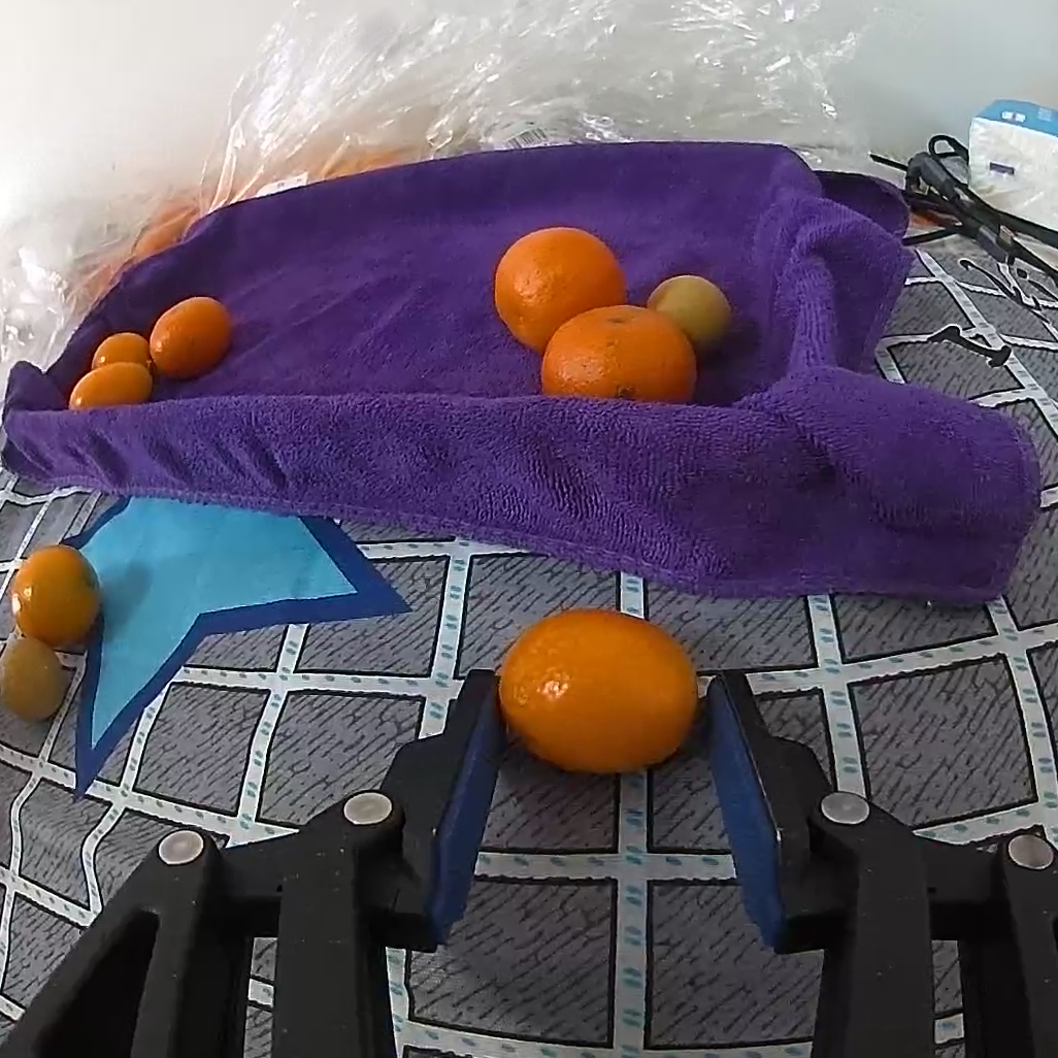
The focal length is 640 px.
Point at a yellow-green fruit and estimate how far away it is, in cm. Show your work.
Location: (693, 301)
Endpoints: (665, 281), (724, 334)
Span in the image = √((724 − 665)² + (334 − 281)²) = 79 px
True span ≈ 2.4 cm
Distance from the camera = focal length × true span ÷ span in the image = 640 × 2.4 ÷ 79 = 19.4 cm
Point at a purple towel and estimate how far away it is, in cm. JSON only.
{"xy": [785, 418], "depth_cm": 12.2}
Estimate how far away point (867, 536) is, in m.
0.13
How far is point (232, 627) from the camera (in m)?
0.15
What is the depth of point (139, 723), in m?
0.13
